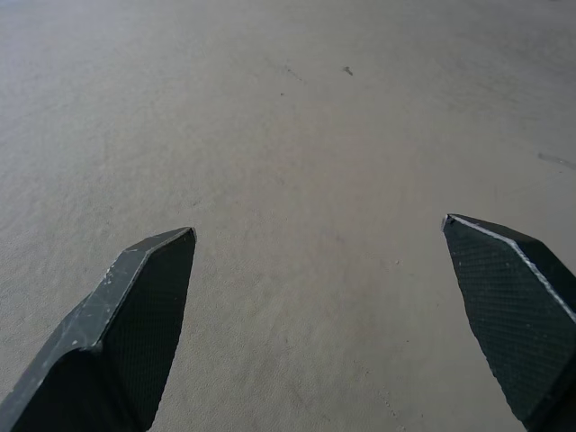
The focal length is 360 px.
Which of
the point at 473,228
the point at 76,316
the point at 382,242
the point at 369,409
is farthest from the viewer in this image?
the point at 382,242

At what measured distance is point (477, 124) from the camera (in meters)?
0.205

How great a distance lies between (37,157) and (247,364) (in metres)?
0.126

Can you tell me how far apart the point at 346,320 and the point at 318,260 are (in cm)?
2.6

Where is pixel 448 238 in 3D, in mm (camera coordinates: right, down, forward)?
(46, 6, 101)

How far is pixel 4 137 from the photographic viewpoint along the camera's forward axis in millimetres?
154

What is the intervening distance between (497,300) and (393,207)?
0.090m

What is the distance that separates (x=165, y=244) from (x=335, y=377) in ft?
0.243

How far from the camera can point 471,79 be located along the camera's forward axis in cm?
23.2

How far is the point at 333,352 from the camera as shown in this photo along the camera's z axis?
12.3 cm

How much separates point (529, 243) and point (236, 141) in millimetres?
134

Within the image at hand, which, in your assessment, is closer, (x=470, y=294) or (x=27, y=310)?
(x=470, y=294)

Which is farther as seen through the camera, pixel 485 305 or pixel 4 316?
pixel 4 316

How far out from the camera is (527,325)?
6.7 centimetres

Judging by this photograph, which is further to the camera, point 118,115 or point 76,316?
point 118,115

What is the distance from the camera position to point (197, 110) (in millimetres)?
183

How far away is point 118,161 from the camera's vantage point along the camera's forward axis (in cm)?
15.9

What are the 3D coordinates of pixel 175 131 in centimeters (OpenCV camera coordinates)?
(-5.5, -4.2, 17.3)

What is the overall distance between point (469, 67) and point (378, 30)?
0.068 metres

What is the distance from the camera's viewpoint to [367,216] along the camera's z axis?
16.0 cm

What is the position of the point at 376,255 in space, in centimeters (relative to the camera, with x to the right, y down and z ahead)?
(3.7, 1.6, 14.8)

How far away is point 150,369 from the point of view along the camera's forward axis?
7.1cm

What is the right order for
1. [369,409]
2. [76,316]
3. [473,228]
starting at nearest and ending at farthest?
[76,316]
[473,228]
[369,409]
